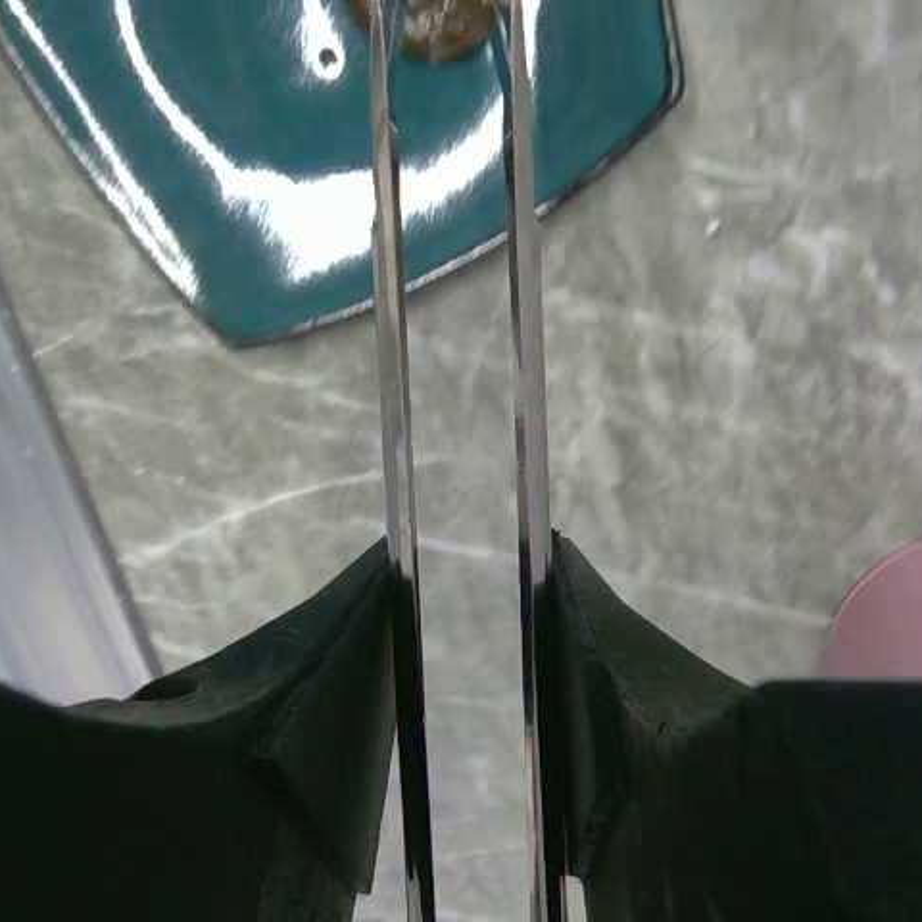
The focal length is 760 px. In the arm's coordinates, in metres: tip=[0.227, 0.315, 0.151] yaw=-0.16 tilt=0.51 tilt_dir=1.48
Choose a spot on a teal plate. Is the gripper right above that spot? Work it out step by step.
Teal plate: at (212, 114)
Spot straight below the gripper: (507, 370)
Gap right in the picture ≈ -0.093 m
Gap up in the picture ≈ 0.086 m
Picture right, in the arm's axes = (cos(yaw), sin(yaw)) = (cos(-0.16), sin(-0.16)) = (0.987, -0.159)
Picture up, in the arm's axes = (-sin(yaw), cos(yaw)) = (0.159, 0.987)
Move = gap right × picture right + gap up × picture up = -0.093 × (0.987, -0.159) + 0.086 × (0.159, 0.987) = (-0.078, 0.100) m
Target = tip + move = (0.227, 0.315) + (-0.078, 0.100) = (0.149, 0.415) m
Distance to move = √((-0.078)² + 0.100²) = 0.127 m
Lined up (within 0.02 m)? 0.127 ≥ 0.02, so no
